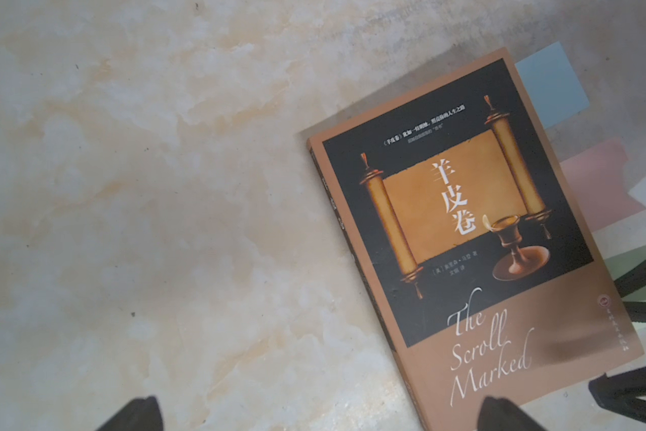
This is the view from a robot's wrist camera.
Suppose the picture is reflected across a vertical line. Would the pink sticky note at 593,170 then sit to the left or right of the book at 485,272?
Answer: Left.
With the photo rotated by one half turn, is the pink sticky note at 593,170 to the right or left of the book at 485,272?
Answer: Left.
